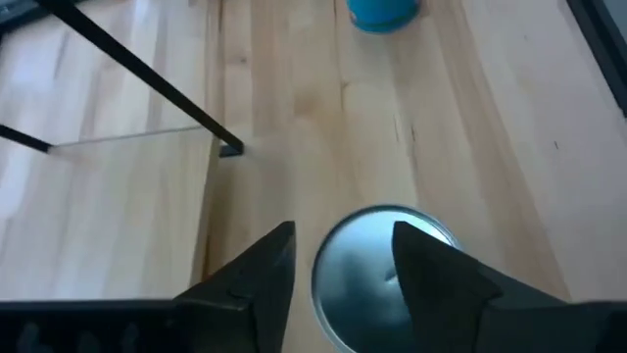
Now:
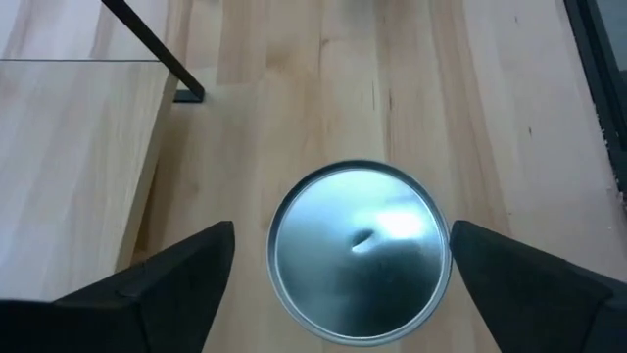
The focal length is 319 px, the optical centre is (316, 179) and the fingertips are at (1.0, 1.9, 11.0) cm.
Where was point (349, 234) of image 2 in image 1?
[379, 271]
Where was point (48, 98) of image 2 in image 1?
[119, 169]
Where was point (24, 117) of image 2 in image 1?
[101, 188]
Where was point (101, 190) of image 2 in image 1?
[168, 244]
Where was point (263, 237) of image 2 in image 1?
[307, 274]
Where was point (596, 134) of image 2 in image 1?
out of view
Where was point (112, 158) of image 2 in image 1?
[174, 216]
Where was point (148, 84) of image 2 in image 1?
[196, 149]
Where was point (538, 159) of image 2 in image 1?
[569, 172]
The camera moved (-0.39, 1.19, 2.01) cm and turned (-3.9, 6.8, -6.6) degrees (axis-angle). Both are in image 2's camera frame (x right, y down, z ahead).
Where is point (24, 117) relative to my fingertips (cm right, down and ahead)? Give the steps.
Match in image 1: (101, 188)
Lens distortion: small
With the camera's turn undone = (101, 188) rotated by (3.9, -6.8, 6.6) degrees = (42, 137)
Parallax in y = 137 - 117 = 20 px
Pixels from centre = 137 - 179 = -42 px
Depth = (focal length * move down - pixels from centre * move ahead) / parallax = (319 * 1.19 - (-42) * 2.01) / 20 = (379.61 - (-84.42)) / 20 = 464.03 / 20 = 23.2 cm
Right of the camera: about -21.6 cm
Down from the camera: about -4.6 cm
From the fingertips = (right, down, depth) - fingertips = (-21.6, -4.6, 23.2) - (1.0, 1.9, 11.0) = (-22.6, -6.5, 12.2) cm
Would closing now pinch that exact spot? no
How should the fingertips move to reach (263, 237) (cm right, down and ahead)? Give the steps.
Match in image 1: (307, 274)
Lens distortion: small
With the camera's turn undone = (307, 274) rotated by (3.9, -6.8, 6.6) degrees = (260, 248)
Parallax in y = 248 - 237 = 11 px
Pixels from centre = 248 - 179 = 69 px
Depth = (focal length * move down - pixels from centre * move ahead) / parallax = (319 * 1.19 - 69 * 2.01) / 11 = (379.61 - 138.69) / 11 = 240.92 / 11 = 21.9 cm
Right of the camera = (x - centre x) * depth / focal length = (263 - 316) * 21.9 / 319 = -3.6 cm
Down from the camera = (y - centre y) * depth / focal length = (237 - 179) * 21.9 / 319 = 4.0 cm
From the fingertips = (right, down, depth) - fingertips = (-3.6, 4.0, 21.9) - (1.0, 1.9, 11.0) = (-4.6, 2.1, 10.9) cm
Would closing now pinch that exact spot? no
